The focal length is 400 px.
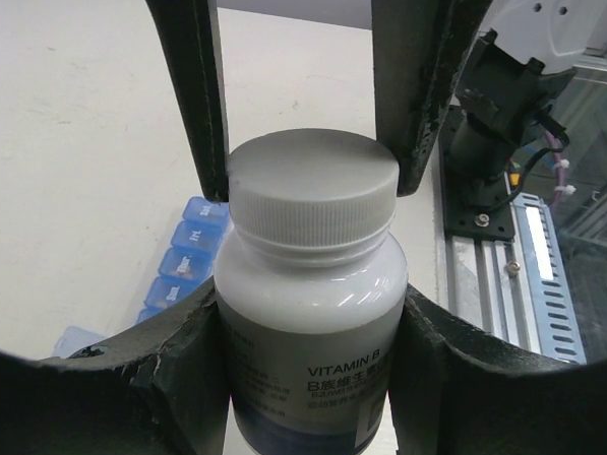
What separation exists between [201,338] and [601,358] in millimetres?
376

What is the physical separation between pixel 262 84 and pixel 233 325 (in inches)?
18.24

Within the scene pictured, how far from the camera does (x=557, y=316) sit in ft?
1.152

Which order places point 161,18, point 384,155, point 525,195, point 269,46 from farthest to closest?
point 269,46 > point 525,195 > point 384,155 > point 161,18

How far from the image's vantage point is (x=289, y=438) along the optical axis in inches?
4.12

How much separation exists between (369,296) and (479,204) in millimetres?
361

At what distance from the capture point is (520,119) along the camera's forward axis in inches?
13.23

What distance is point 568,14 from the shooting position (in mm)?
283

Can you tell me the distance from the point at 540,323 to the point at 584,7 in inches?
9.91

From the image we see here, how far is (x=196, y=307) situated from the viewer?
0.338 feet

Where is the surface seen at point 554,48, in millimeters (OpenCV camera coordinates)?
(190, -135, 295)

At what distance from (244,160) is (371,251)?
34 millimetres

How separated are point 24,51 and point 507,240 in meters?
0.624

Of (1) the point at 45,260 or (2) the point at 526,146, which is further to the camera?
(2) the point at 526,146

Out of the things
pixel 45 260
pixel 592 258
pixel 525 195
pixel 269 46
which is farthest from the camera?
pixel 269 46

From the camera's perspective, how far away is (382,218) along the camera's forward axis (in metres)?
0.085

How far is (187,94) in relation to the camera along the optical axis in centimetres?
7.4

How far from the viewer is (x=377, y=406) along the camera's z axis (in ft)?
0.367

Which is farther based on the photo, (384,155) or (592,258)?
(592,258)

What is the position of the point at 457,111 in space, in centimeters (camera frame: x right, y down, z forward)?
(18.3, -13.8, 47.0)

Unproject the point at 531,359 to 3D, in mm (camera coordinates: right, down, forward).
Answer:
(40, 23, 69)

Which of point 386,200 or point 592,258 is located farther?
point 592,258

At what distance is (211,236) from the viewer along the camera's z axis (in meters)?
0.350
